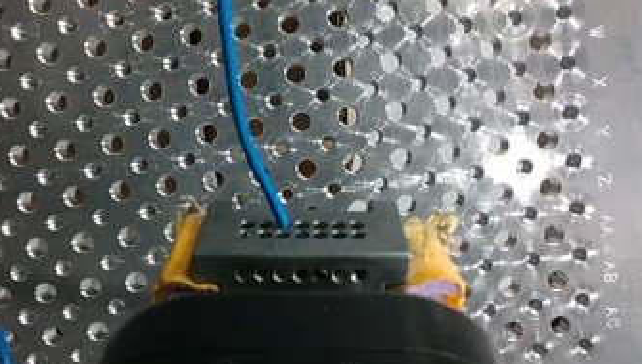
**Question:** What's the camera's distance to the black connector at (294,240)? Reply in plain English.
**Answer:** Around 0.112 m.

**Question:** I'd like to know the distance between the surface at (401,251) and the black connector at (294,240). Reply in plain English.
**Answer:** Best guess: 0.021 m.

**Question:** What is the true 3D distance from the surface at (625,290) to the surface at (334,131)? Reply in plain English.
**Answer:** Estimated: 0.143 m.

**Question:** which of the surface at (250,338) and the surface at (23,45) does the camera see from farther away
Reply in plain English.
**Answer:** The surface at (23,45), by depth.

**Question:** Estimate, in the real 3D scene, the distance from the surface at (292,33) to the surface at (596,263). Reply in plain English.
**Answer:** Straight line: 0.162 m.

**Question:** What depth does the camera see the surface at (401,251) at? Reply in plain English.
**Answer:** Depth: 0.109 m.

**Question:** What distance separates the surface at (292,33) from the camera? Reply in plain English.
**Answer:** Roughly 0.240 m.

